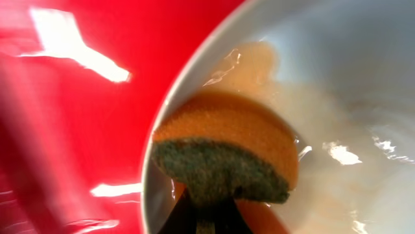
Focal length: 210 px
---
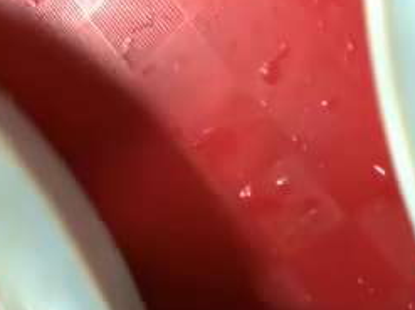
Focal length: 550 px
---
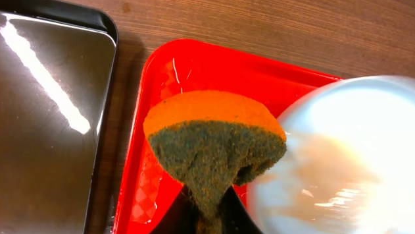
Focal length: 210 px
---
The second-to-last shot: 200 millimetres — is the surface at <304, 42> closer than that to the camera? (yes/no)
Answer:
yes
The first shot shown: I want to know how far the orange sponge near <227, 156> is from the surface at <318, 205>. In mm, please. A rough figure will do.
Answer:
59 millimetres
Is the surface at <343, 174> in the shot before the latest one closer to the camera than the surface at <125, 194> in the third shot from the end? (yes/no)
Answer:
yes
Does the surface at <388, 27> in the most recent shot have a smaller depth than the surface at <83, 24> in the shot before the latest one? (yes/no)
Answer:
no
